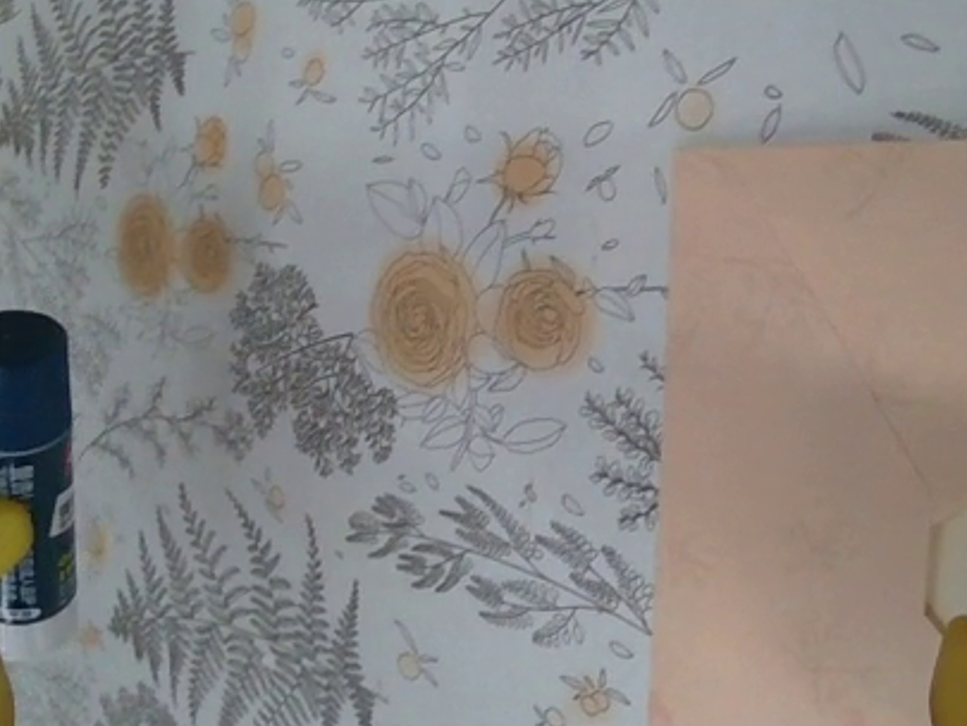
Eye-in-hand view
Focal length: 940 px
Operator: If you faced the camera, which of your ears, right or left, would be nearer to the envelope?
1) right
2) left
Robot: 2)
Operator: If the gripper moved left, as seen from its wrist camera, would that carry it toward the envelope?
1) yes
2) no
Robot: 2)
